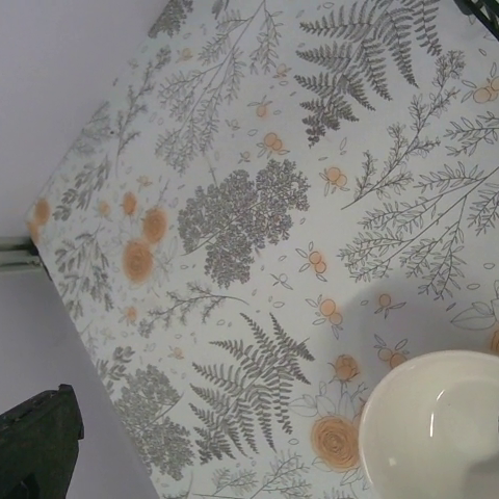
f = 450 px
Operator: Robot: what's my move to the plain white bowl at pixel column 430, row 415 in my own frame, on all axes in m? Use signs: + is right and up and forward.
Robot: (0.090, -0.137, 0.135)
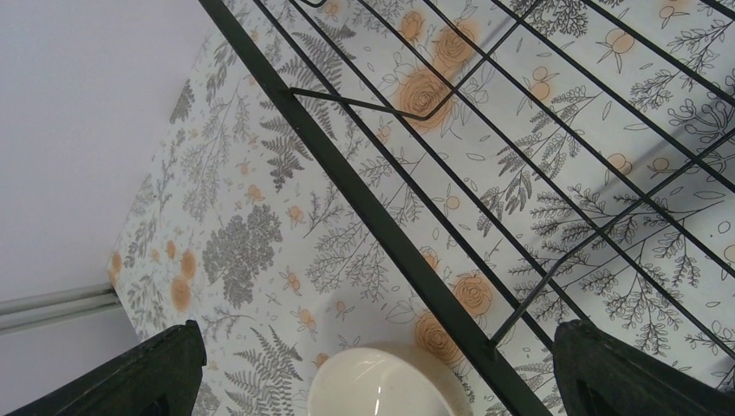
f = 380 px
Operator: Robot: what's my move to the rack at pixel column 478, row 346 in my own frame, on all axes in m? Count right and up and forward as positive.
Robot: (0.028, -0.006, 0.005)
